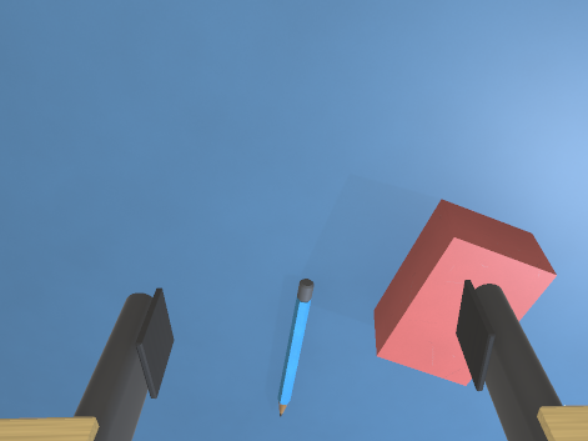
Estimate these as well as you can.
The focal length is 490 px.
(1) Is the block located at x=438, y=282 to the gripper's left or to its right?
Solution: right
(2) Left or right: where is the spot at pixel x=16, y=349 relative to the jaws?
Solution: left
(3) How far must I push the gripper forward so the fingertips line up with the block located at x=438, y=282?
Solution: 3.5 inches
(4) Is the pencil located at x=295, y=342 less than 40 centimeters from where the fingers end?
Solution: yes
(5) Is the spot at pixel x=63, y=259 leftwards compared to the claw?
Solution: yes
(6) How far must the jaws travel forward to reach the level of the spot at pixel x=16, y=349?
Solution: 5.5 inches
